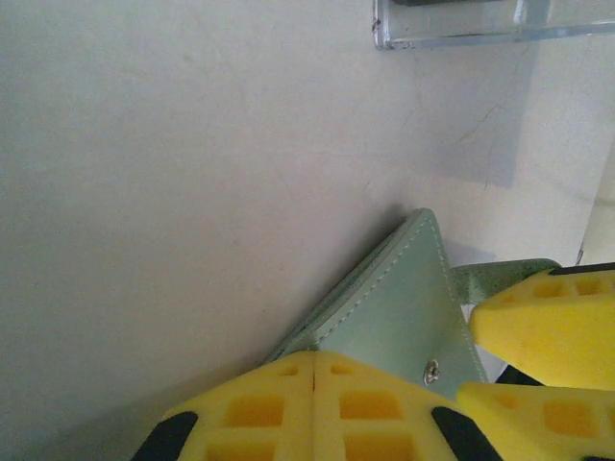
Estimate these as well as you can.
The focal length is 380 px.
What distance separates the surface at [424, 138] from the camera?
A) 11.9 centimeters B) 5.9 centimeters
A)
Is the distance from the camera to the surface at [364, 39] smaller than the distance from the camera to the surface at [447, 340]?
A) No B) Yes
B)
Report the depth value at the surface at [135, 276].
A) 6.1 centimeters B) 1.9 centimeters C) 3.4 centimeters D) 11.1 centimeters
A)
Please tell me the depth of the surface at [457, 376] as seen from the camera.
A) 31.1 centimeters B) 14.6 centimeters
B)
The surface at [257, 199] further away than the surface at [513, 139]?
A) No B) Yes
A)
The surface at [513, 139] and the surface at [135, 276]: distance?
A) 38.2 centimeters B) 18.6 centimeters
B)
